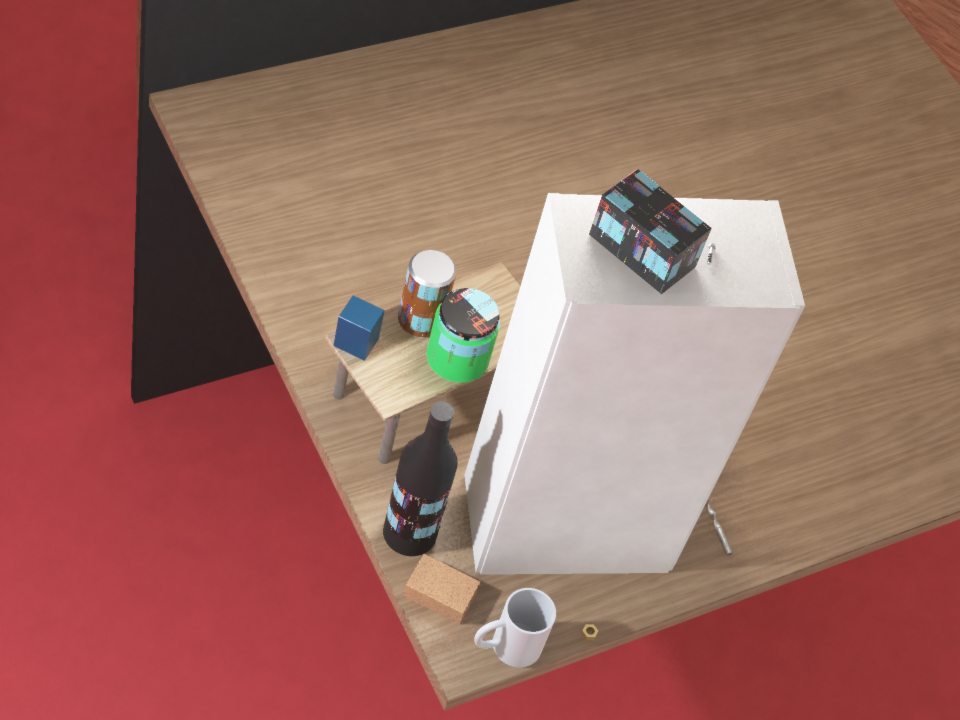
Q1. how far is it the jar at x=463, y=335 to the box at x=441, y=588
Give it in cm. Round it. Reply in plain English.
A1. Close to 34 centimetres.

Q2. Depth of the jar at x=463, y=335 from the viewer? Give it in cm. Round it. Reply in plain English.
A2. The camera is 248 centimetres from the jar at x=463, y=335.

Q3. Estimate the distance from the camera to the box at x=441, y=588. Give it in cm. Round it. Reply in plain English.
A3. Roughly 250 centimetres from the viewpoint.

